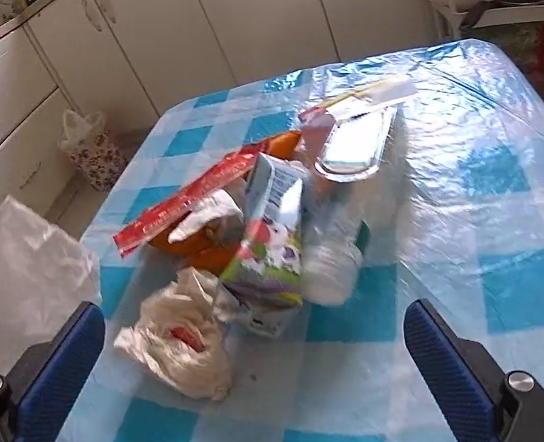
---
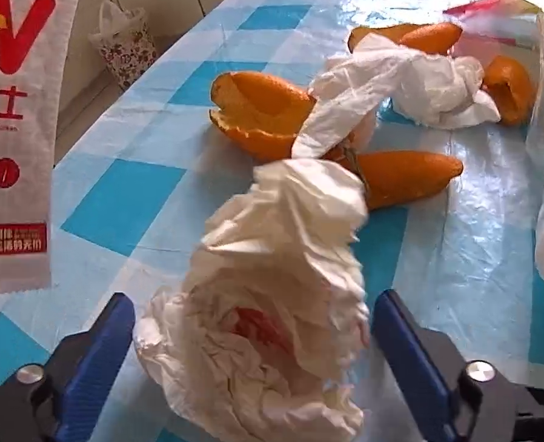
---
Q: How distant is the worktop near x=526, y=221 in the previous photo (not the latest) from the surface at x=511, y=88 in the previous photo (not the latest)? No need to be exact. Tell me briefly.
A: About 18 cm.
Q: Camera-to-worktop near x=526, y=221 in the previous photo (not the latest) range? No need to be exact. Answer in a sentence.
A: The camera is 21 cm from the worktop near x=526, y=221 in the previous photo (not the latest).
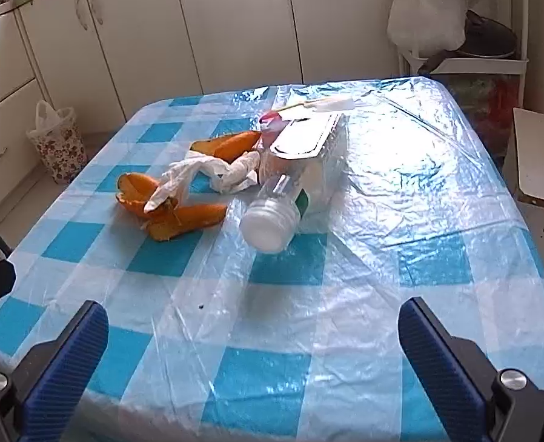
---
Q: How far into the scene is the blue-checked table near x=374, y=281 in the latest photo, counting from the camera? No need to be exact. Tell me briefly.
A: Somewhere near 25 cm.
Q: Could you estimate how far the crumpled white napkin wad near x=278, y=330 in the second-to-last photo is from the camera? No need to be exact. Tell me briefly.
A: Somewhere near 8 cm.
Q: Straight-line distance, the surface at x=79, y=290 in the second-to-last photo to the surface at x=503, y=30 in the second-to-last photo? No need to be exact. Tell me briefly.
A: About 29 cm, straight-line.
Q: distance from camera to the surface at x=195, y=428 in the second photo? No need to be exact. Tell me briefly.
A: Somewhere near 11 cm.
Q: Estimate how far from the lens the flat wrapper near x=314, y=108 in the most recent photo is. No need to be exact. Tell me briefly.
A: Maybe 36 cm.
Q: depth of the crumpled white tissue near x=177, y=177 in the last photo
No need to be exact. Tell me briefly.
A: Maybe 31 cm.
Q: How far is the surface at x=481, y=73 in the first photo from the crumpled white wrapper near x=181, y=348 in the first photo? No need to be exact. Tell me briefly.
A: roughly 40 cm
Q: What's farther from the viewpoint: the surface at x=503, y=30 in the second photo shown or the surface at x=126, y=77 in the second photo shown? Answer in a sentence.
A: The surface at x=126, y=77 in the second photo shown is deeper.
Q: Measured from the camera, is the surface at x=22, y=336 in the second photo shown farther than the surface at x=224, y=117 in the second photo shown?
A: No.
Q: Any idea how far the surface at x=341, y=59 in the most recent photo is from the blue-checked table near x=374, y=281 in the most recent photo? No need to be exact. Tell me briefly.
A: Straight line: 104 cm.
